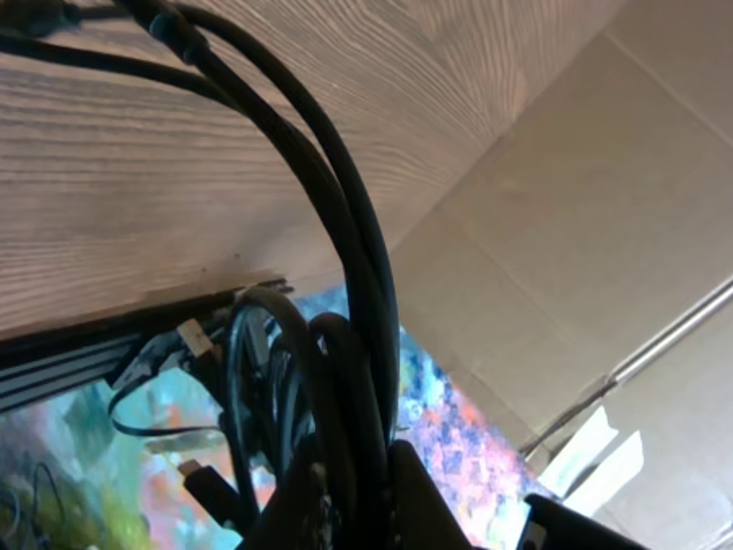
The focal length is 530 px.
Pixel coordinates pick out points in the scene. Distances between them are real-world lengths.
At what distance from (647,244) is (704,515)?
0.46 meters

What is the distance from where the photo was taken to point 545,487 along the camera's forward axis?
0.96 m

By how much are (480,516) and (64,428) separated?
1070 mm

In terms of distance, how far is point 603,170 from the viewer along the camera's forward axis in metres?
0.87

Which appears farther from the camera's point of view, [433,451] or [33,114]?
[433,451]

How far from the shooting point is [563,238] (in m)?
0.90

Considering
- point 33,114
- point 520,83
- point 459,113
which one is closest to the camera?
point 33,114

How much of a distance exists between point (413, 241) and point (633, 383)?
45.1 cm

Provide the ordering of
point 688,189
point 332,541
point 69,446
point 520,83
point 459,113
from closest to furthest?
point 332,541, point 459,113, point 520,83, point 688,189, point 69,446

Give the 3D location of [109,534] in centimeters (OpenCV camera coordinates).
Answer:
(-66.1, 66.7, 135.1)

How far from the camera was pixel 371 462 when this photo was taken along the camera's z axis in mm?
85

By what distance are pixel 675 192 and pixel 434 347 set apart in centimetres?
48.3

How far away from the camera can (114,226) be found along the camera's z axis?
11.92 inches

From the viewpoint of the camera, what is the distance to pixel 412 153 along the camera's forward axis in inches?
24.36

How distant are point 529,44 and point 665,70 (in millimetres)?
354

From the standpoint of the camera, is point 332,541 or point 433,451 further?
point 433,451

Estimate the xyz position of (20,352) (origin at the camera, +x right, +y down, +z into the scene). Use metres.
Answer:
(-0.207, 0.046, 0.314)

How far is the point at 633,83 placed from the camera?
84.1 centimetres

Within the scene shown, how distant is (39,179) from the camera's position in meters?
0.23

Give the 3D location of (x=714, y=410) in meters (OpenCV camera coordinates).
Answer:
(0.566, 0.221, 0.850)

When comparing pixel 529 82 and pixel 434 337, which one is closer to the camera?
pixel 529 82

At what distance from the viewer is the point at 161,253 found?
0.37m

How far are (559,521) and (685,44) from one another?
86.6 centimetres
